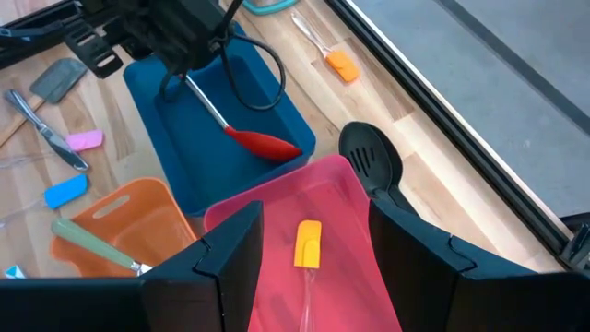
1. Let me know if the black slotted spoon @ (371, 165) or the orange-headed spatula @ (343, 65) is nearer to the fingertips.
The black slotted spoon is the nearer one.
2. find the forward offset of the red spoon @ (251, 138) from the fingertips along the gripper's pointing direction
Approx. 31.0cm.
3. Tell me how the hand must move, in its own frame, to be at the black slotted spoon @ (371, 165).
The TCP reaches the black slotted spoon @ (371, 165) after a tool-frame translation of 9.6cm to the right, 9.4cm down and 29.2cm forward.
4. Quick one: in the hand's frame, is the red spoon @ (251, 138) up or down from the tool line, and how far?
In the tool frame, the vertical correction needed to align with the red spoon @ (251, 138) is 6.1cm down.
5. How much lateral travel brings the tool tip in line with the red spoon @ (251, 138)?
For the red spoon @ (251, 138): 7.0cm to the left.
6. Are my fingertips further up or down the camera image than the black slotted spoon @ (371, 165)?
In the camera image, the fingertips appear further down.
